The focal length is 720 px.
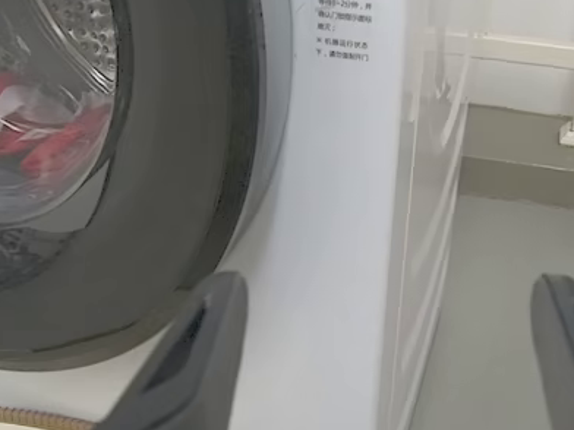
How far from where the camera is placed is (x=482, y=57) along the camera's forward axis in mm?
1332

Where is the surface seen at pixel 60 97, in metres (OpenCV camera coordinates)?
(-0.181, -0.094, 0.603)

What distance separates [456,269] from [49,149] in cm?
68.0

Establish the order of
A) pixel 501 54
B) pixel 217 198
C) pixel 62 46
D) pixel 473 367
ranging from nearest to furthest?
pixel 217 198
pixel 62 46
pixel 473 367
pixel 501 54

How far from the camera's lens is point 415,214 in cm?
51.3

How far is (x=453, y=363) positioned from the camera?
34.82 inches

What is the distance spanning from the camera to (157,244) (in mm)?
432

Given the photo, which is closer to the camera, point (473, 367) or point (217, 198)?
point (217, 198)

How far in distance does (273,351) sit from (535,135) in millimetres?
1010

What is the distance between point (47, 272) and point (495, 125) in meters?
1.084

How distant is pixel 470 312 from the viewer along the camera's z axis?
982 mm

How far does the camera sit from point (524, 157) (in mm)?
1275

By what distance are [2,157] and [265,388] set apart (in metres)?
0.279

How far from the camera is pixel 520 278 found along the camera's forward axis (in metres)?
1.056

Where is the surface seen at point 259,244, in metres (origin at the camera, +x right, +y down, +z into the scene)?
(-0.018, 0.020, 0.470)

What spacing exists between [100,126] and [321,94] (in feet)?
0.734

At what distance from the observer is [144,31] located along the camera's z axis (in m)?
0.381

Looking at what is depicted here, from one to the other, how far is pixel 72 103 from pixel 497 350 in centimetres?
59.8

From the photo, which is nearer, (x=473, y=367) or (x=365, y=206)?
(x=365, y=206)

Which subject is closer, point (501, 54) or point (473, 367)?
point (473, 367)

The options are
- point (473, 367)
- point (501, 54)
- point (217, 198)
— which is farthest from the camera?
point (501, 54)

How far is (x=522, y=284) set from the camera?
1.041m

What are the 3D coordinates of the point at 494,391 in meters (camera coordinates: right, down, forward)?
(0.247, 0.213, 0.839)
